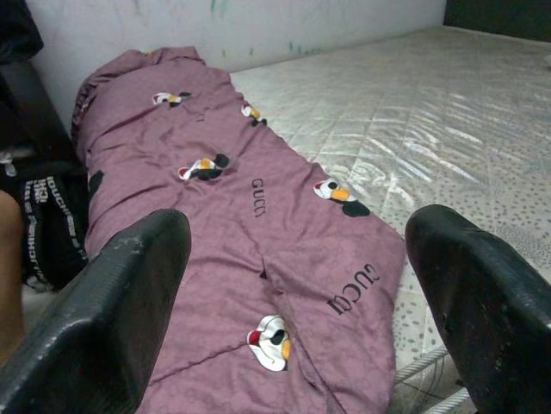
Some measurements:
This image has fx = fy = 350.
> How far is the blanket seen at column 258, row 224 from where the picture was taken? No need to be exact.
Around 25 inches.
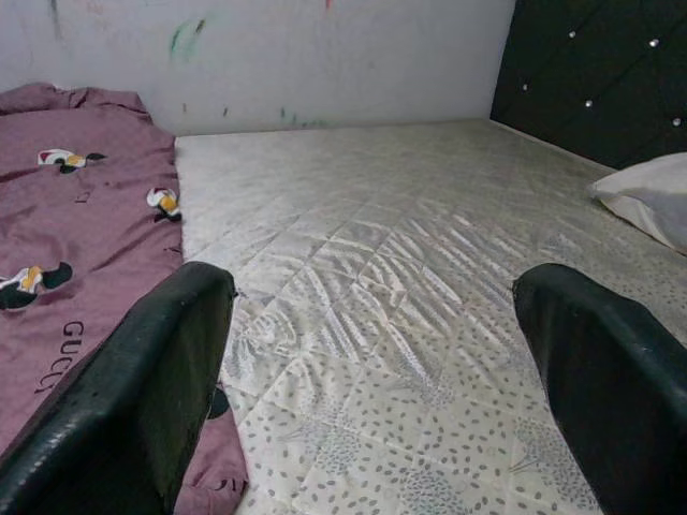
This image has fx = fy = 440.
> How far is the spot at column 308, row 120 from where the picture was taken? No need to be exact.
Around 59 inches.
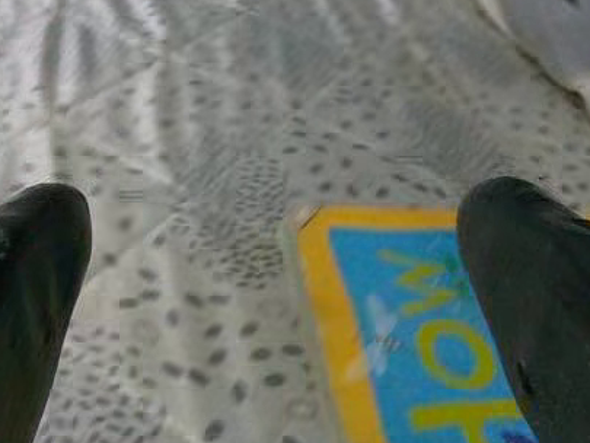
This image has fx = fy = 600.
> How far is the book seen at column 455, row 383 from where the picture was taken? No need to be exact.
Around 10 inches.
